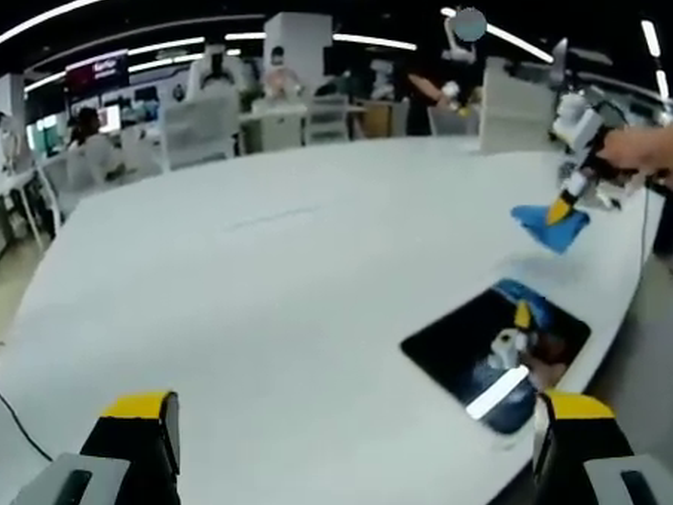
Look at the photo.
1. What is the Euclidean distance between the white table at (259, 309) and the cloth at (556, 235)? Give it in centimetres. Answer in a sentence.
The direct distance between the white table at (259, 309) and the cloth at (556, 235) works out to 44.1 cm.
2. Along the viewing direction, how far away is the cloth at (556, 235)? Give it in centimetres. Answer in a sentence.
Relative to the camera, the cloth at (556, 235) sits at a depth of 39.4 cm.
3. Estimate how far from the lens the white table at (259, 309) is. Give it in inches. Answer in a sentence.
Relative to the camera, the white table at (259, 309) sits at a depth of 15.3 in.
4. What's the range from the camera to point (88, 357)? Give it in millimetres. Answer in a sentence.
The camera sees point (88, 357) at a depth of 295 mm.
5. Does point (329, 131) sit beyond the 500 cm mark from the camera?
No
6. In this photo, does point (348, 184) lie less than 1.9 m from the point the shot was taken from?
Yes
